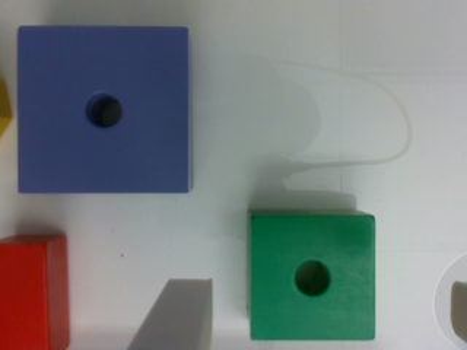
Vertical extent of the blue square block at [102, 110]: 2.9 cm.
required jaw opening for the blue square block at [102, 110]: 7.9 cm.
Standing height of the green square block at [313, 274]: 3.2 cm.
